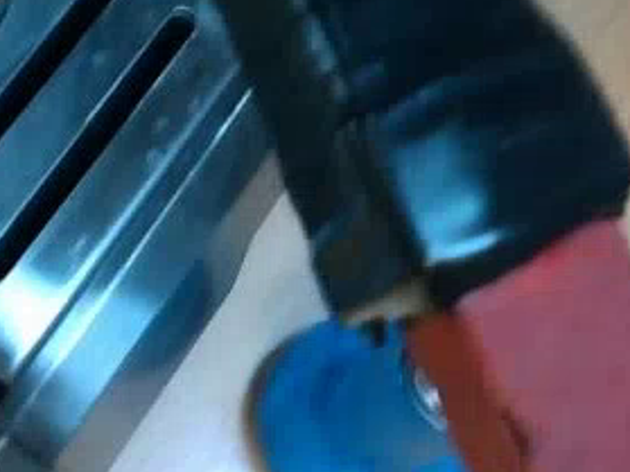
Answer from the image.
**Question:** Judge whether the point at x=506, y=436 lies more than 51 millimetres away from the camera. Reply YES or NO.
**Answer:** YES

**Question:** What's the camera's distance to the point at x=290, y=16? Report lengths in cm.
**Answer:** 12.8 centimetres

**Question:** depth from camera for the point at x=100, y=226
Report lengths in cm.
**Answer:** 25.3 centimetres

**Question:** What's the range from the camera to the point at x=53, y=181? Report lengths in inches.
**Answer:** 9.9 inches

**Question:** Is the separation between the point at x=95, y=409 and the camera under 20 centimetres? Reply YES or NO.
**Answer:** NO

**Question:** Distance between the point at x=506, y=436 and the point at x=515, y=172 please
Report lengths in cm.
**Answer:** 2.4 centimetres

